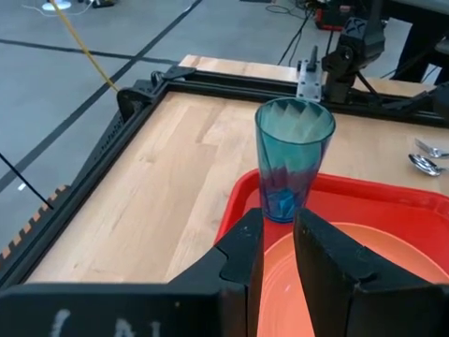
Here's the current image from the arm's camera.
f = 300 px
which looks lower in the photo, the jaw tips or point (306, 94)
The jaw tips are lower in the photo.
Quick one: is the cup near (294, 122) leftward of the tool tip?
no
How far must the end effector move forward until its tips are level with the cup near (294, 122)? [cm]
29.0 cm from the fingertips.
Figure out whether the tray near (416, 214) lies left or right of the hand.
The tray near (416, 214)? right.
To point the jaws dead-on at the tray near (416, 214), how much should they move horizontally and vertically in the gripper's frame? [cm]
The alignment correction needed for the tray near (416, 214) in the tool frame is 23.5 cm to the right and 15.9 cm down.
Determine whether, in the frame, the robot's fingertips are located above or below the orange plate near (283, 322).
The robot's fingertips appear above the orange plate near (283, 322) in the frame.
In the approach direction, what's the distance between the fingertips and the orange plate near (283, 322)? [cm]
About 15.9 cm.
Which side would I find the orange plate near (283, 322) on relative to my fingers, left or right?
Right!
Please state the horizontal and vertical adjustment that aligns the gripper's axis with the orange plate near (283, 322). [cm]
Move 2.4 cm to the right and 21.5 cm down.
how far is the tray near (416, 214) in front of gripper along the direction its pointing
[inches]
The tray near (416, 214): 12.0 in.
